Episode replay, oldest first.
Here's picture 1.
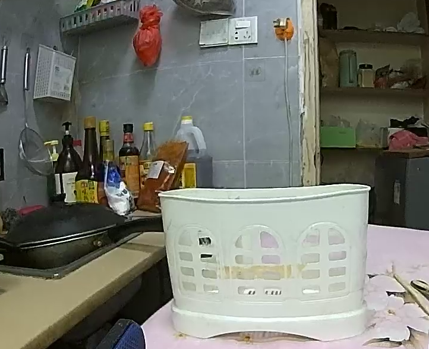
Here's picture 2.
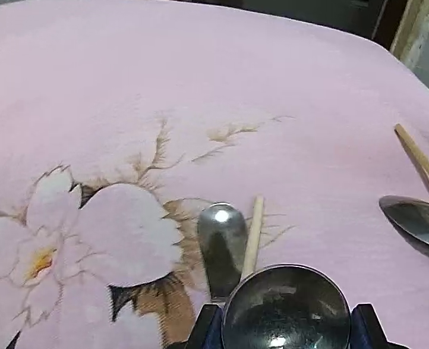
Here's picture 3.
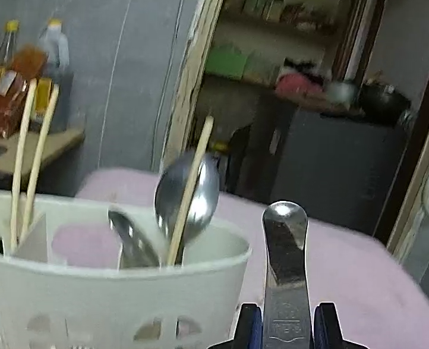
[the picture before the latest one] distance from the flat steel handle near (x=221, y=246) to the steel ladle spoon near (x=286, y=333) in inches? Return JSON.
{"result_in": 2.1}

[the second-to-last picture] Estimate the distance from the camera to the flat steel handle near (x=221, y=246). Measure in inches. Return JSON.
{"result_in": 5.9}

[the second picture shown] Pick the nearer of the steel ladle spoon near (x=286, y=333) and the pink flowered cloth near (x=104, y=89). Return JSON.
{"result": "steel ladle spoon"}

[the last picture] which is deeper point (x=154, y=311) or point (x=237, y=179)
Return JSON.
{"result": "point (x=237, y=179)"}

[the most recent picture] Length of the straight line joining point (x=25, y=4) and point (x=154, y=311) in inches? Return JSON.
{"result_in": 35.5}

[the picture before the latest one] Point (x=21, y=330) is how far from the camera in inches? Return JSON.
{"result_in": 4.4}

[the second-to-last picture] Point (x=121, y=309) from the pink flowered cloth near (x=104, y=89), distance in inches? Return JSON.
{"result_in": 5.7}

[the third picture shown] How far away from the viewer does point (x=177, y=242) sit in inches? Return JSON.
{"result_in": 8.1}

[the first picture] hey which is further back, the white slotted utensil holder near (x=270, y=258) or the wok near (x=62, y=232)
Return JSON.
{"result": "wok"}

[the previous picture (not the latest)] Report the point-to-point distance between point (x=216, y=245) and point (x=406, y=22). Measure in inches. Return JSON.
{"result_in": 34.0}

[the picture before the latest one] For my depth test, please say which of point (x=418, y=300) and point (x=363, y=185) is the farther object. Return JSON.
{"result": "point (x=363, y=185)"}

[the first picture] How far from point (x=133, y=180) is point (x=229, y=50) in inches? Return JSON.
{"result_in": 18.7}

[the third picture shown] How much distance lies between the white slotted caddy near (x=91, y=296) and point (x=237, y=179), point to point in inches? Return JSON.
{"result_in": 67.7}

